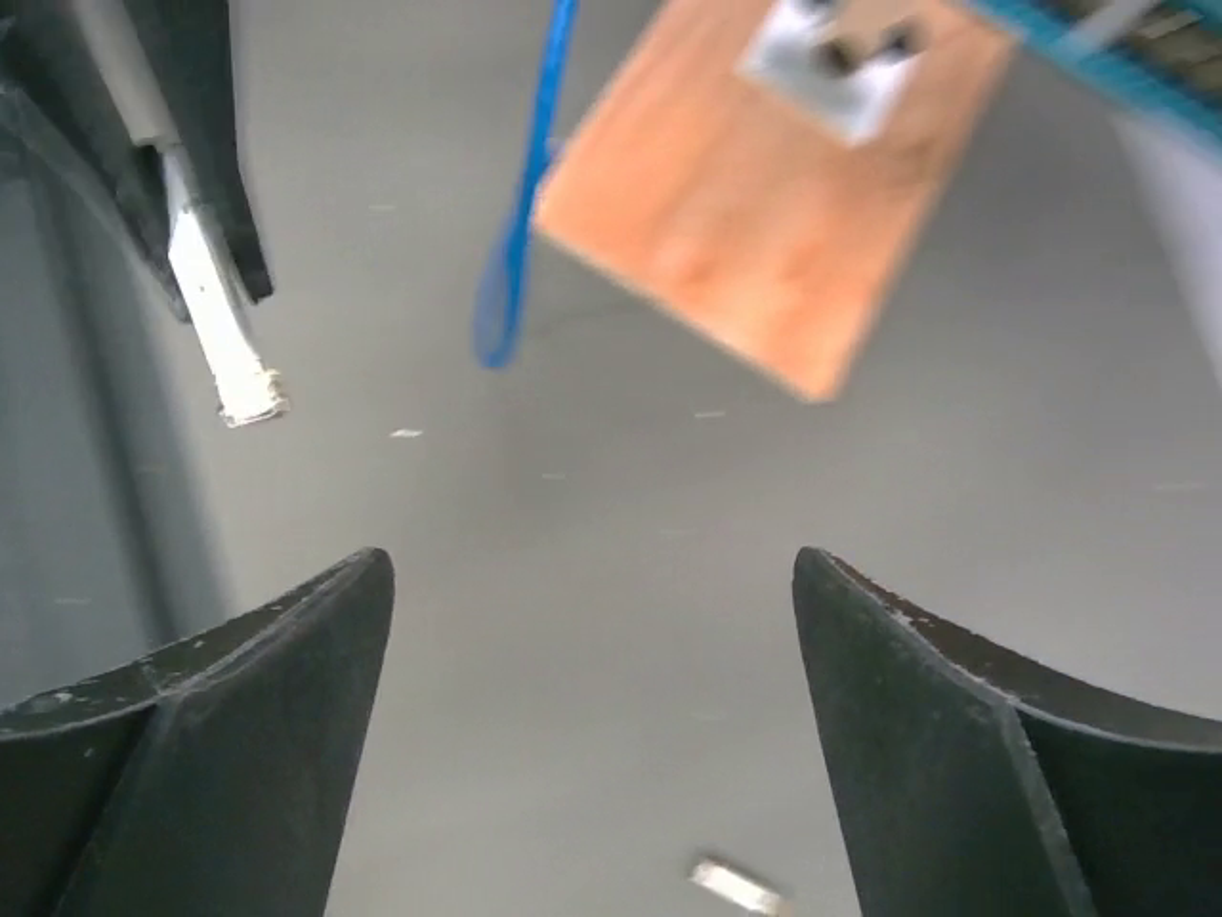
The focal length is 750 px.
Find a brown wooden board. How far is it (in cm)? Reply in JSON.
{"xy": [762, 191], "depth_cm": 49.0}
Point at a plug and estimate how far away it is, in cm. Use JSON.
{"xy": [226, 344], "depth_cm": 14.3}
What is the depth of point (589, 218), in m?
0.468
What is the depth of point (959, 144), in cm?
52.2
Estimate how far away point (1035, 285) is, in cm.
52.3
